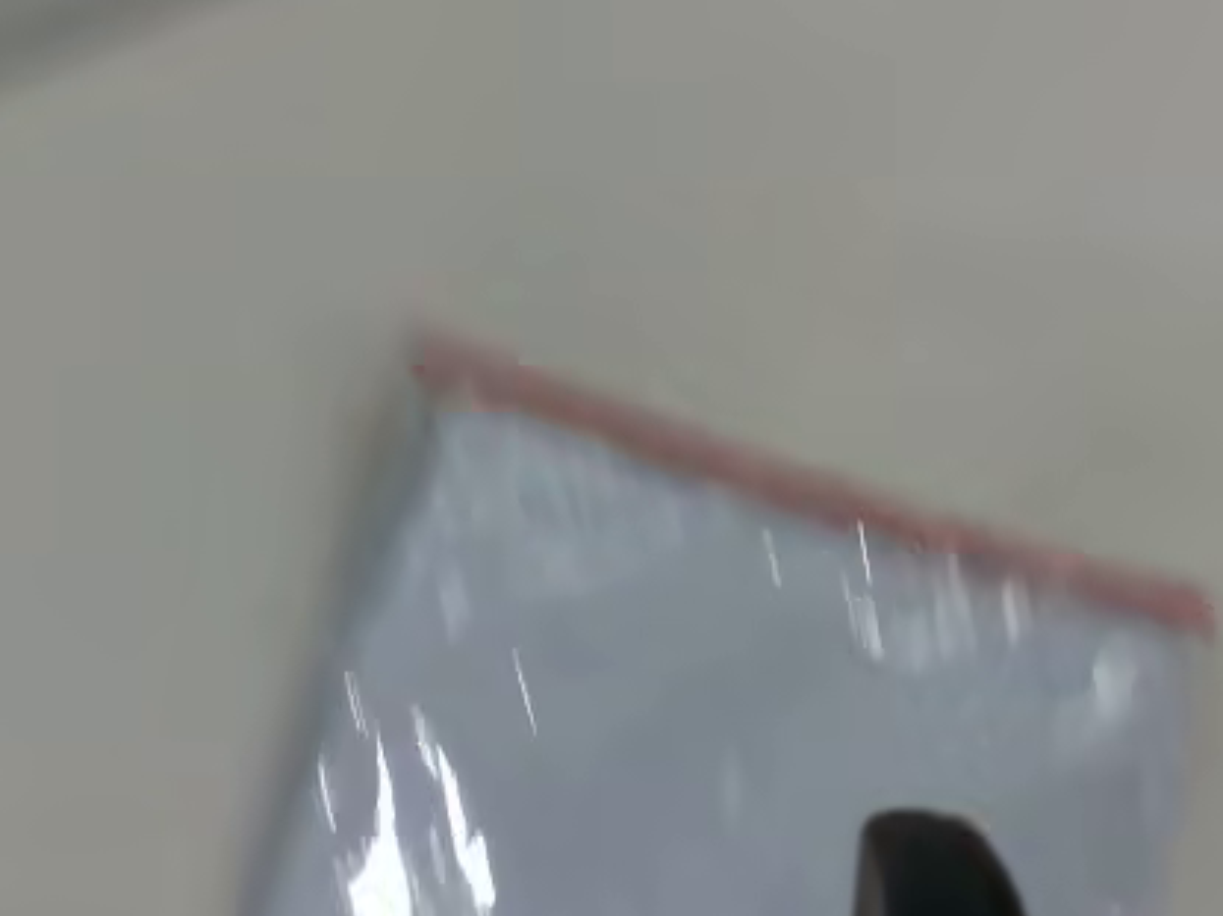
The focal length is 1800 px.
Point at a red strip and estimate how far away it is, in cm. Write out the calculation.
Location: (449, 366)
Edges: (415, 356), (1212, 623)
Apparent size = √((1212 − 415)² + (623 − 356)²) = 841 px
Actual size ≈ 32.1 cm
Distance = focal length × actual size / apparent size = 1800 × 32.1 / 841 = 68.7 cm
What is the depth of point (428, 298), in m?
0.658
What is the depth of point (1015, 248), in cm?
73.5
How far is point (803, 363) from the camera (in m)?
0.693
